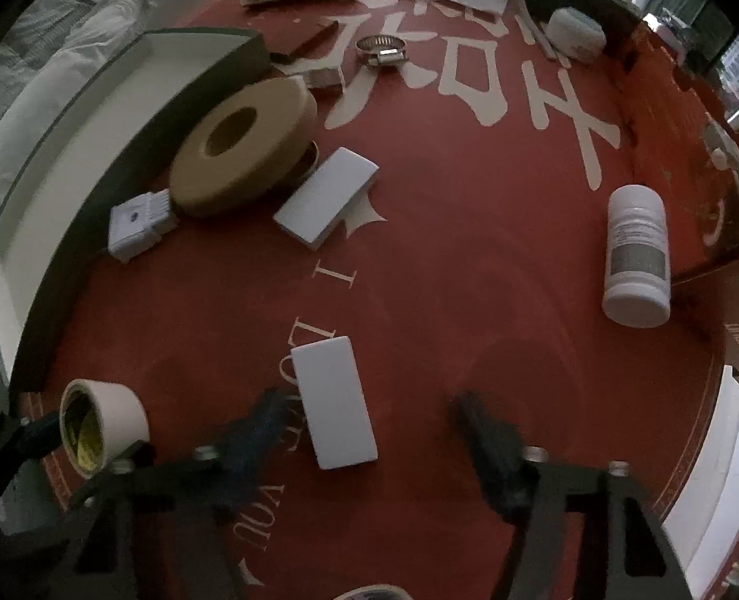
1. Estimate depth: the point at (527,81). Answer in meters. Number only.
0.168
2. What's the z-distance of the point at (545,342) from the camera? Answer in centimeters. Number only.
12.6
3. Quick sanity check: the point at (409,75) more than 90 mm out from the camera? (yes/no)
yes
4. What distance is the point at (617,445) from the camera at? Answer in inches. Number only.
4.4
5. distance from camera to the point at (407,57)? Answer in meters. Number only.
0.157
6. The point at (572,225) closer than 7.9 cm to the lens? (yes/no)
no
